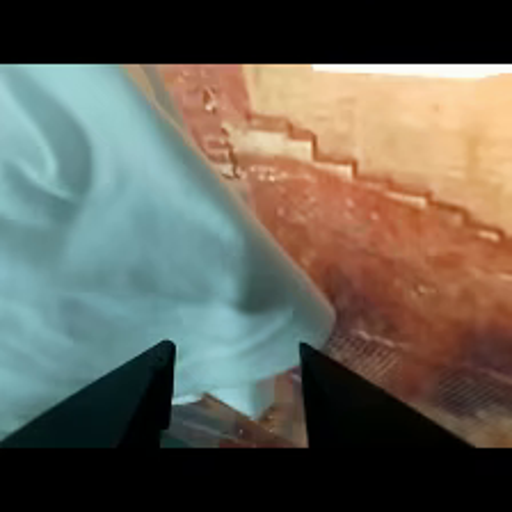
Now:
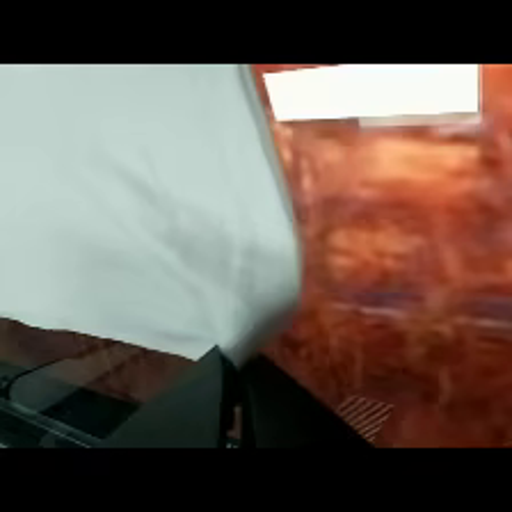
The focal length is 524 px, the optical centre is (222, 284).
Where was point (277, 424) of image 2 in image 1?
on the gripper
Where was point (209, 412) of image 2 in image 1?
on the gripper
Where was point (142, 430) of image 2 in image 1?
on the gripper
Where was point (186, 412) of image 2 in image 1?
on the gripper
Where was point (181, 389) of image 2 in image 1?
on the gripper
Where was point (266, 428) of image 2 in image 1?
on the gripper
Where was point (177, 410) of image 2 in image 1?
on the gripper
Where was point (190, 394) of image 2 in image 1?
on the gripper
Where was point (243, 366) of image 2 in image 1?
on the gripper
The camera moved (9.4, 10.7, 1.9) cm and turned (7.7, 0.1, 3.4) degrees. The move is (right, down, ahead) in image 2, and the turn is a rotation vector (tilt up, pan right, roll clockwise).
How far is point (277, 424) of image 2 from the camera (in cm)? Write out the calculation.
Match in image 1: it moves with the camera, so can't triangulate
Estimated depth: about 10.9 cm
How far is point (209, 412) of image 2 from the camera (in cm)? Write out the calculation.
Match in image 1: it moves with the camera, so can't triangulate
Estimated depth: about 11.7 cm
